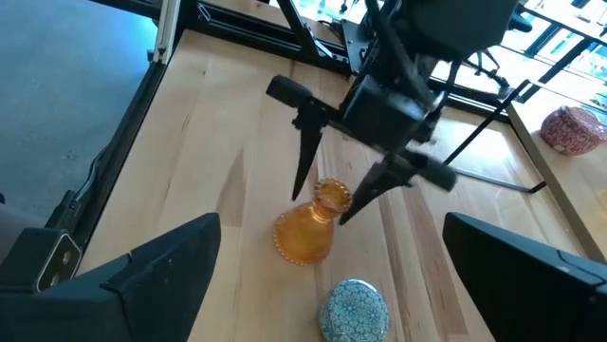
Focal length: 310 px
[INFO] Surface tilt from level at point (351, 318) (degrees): 6°
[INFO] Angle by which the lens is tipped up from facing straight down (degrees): 42°
